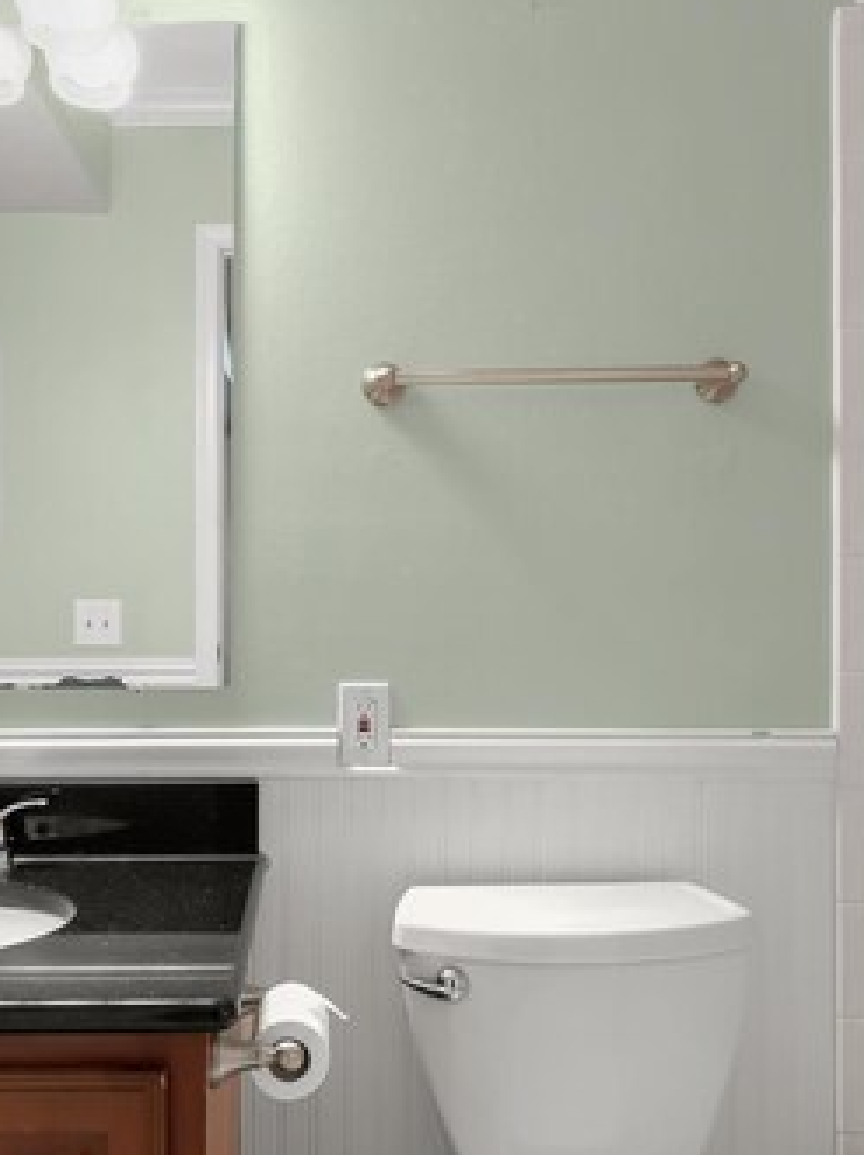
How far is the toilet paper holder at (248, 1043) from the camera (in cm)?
125.5
